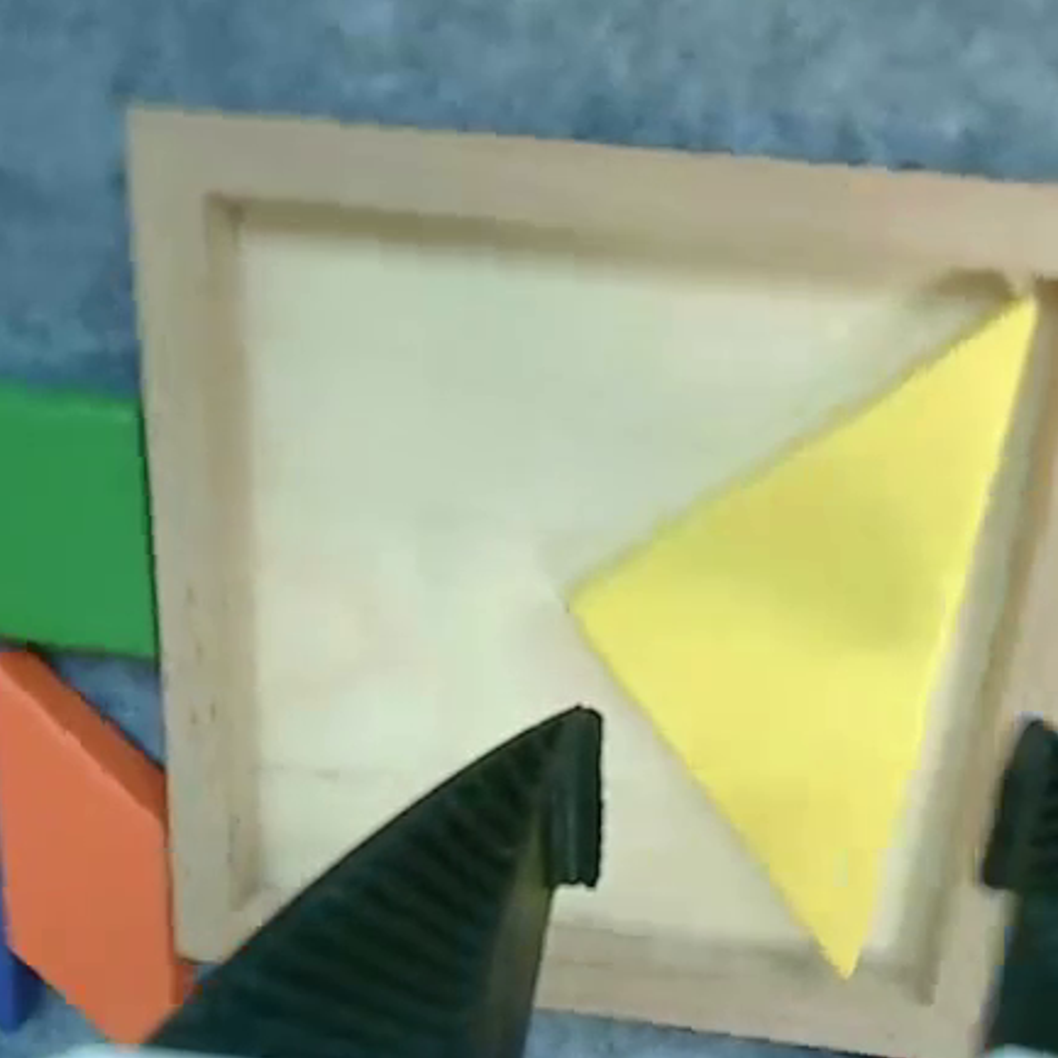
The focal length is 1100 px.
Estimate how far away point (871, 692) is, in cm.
14.4
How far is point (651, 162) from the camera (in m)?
0.127
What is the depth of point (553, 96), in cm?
13.2
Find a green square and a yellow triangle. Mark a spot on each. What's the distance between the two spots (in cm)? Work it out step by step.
Green square: pixel (15, 516), depth ≈ 14.3 cm
Yellow triangle: pixel (851, 609), depth ≈ 14.0 cm
Difference across the image ≈ 10.8 cm
Depth difference = 14.3 − 14.0 = 0.3 cm
Total distance = √(difference across the image² + depth difference²) = √(10.8² + 0.3²) = 10.8 cm
